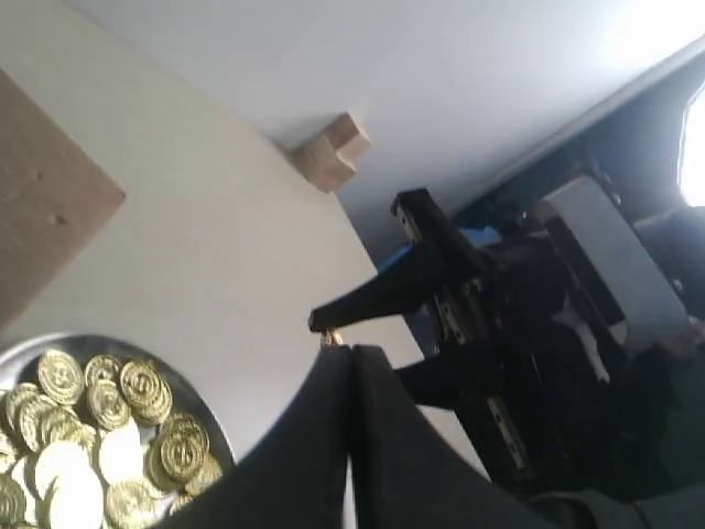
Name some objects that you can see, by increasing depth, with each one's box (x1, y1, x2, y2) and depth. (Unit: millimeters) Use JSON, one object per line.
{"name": "wooden block", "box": [0, 71, 124, 326], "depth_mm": 257}
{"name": "round metal tray", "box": [0, 333, 236, 474], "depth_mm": 307}
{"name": "wooden block", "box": [324, 112, 370, 162], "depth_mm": 1008}
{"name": "wooden block", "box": [292, 133, 356, 193], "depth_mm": 1019}

